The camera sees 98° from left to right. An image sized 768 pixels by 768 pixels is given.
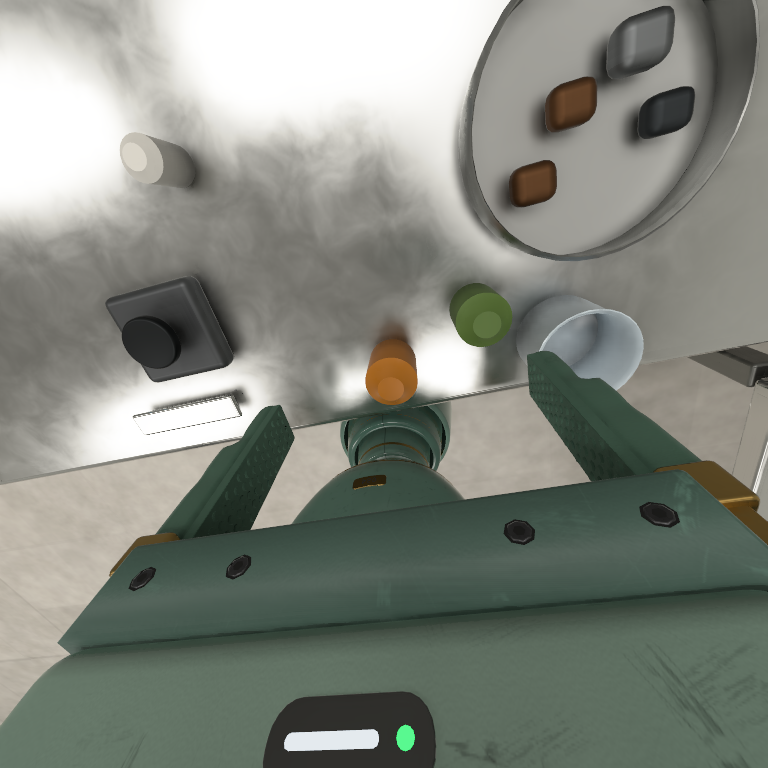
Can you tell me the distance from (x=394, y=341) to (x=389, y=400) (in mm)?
95

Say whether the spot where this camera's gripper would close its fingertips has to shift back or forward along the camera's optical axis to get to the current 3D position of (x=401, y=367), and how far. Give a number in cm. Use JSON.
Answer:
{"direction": "forward", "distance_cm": 26.2}

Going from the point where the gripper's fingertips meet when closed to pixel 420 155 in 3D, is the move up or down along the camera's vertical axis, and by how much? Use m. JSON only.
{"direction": "up", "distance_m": 0.266}

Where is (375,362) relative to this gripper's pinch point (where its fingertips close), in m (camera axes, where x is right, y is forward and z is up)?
(-0.019, 0.267, 0.034)

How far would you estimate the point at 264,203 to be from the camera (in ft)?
1.342

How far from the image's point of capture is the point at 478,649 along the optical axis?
4.1cm

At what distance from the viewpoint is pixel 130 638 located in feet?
0.181

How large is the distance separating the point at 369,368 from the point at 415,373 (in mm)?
58

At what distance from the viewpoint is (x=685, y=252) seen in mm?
409

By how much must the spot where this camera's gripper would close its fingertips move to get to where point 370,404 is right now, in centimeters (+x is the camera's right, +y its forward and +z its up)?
(-2.9, 37.6, -2.5)

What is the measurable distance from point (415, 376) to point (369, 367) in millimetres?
59

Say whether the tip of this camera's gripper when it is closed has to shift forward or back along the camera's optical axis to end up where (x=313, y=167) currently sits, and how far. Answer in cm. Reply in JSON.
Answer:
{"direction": "forward", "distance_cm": 23.7}

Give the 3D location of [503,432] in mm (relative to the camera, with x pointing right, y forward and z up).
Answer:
(551, 1541, -223)

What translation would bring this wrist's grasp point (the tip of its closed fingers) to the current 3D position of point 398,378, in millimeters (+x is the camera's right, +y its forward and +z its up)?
(10, 254, 14)

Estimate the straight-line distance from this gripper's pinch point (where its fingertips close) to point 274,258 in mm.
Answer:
365

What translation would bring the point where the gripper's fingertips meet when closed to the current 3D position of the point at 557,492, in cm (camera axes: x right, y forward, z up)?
(2.3, -9.3, -1.2)

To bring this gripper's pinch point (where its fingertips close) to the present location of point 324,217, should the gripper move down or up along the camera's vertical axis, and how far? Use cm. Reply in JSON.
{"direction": "up", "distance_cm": 21.2}

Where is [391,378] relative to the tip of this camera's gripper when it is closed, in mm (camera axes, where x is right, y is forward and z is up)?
(1, 254, 14)

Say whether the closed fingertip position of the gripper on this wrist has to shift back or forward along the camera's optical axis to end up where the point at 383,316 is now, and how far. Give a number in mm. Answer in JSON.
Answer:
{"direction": "forward", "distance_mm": 312}

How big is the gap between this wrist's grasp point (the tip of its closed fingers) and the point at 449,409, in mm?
855
